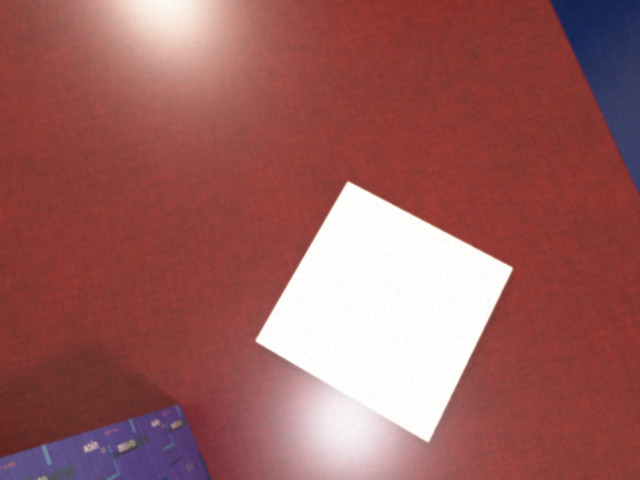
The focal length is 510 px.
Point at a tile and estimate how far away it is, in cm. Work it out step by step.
Location: (386, 309)
Opposite edges: (304, 258), (469, 354)
Size in pixels = sqrt((469 - 304)^2 + (354 - 258)^2) = 191 px
Real size: about 9.3 cm
Distance = focal length * real size / size in pixels = 510 * 9.3 / 191 = 24.8 cm
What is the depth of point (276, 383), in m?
0.25
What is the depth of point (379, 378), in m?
0.24
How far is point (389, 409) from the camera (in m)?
0.24
